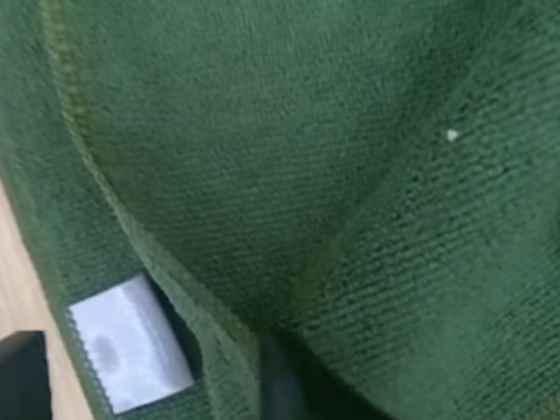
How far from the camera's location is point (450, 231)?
131 mm

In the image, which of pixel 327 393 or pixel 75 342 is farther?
pixel 75 342

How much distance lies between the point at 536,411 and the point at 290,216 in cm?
8.4

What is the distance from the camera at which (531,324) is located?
0.16 metres

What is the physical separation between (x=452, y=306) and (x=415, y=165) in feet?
0.11

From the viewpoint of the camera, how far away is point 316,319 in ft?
0.42

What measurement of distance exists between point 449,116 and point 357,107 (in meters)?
0.04

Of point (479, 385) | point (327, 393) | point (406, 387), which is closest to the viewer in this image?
point (327, 393)

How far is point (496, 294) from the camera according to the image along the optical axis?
0.478 ft

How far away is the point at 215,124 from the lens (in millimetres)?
170

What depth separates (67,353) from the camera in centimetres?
16.9

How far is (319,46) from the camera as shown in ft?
0.55

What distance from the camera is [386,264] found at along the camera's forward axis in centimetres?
13.0

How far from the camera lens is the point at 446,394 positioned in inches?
5.72

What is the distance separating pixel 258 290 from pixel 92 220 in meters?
0.06

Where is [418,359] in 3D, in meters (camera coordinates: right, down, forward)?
(0.031, 0.033, 0.136)

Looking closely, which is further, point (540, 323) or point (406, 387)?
point (540, 323)

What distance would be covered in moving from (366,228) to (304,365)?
0.154 ft

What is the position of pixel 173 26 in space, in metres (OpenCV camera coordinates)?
(-0.031, -0.053, 0.168)

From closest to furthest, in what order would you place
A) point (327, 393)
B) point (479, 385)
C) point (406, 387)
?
point (327, 393)
point (406, 387)
point (479, 385)

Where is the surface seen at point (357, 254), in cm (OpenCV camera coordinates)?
(1.6, 1.0, 13.0)

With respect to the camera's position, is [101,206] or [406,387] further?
[101,206]

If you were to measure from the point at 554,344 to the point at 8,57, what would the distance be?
0.574ft
